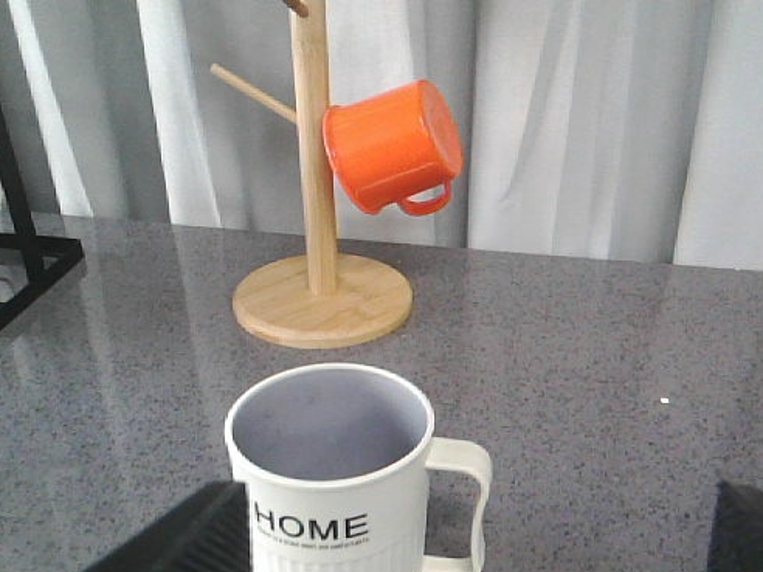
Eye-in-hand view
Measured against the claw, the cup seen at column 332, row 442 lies left.
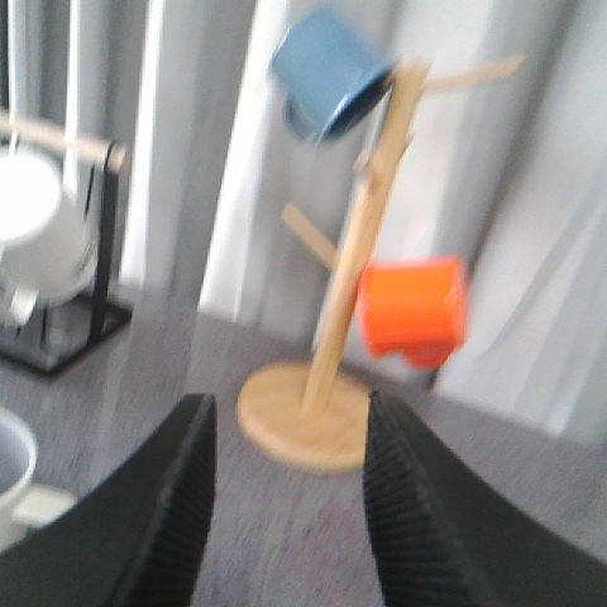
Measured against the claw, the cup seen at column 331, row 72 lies right.
